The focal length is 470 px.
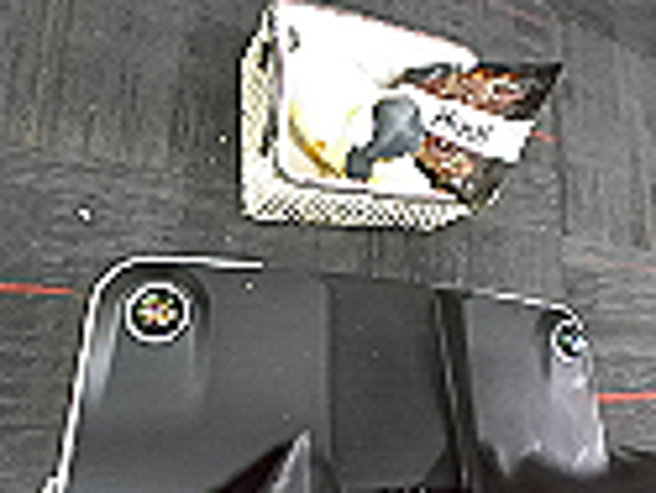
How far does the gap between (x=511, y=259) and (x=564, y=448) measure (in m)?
0.490

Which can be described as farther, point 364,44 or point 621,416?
point 621,416

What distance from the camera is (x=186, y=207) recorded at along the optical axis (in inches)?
29.56

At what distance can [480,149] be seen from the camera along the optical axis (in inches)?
28.77

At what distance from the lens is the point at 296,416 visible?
1.550 ft

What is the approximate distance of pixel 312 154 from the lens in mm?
824

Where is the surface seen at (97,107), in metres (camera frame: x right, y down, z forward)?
(-0.337, -0.204, 0.725)

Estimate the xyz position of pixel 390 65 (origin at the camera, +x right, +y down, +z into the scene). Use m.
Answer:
(0.114, -0.324, 0.844)

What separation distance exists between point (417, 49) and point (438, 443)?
0.633 m

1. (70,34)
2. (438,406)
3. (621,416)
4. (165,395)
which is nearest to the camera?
(165,395)

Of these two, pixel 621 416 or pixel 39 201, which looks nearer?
pixel 39 201

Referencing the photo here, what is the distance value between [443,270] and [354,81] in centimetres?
40.9

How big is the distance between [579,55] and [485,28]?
1.135ft

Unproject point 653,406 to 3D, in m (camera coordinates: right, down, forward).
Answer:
(0.830, 0.409, 1.121)

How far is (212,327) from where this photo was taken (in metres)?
0.461

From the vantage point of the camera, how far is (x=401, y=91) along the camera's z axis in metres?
0.833

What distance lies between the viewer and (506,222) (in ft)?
3.376

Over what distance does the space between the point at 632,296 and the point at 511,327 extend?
2.532 feet

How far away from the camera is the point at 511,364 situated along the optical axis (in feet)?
1.973

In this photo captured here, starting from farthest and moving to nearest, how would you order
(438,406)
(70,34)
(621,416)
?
(621,416), (70,34), (438,406)

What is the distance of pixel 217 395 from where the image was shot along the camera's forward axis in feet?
1.462

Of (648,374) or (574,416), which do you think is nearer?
(574,416)

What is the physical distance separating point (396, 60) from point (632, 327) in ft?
2.974
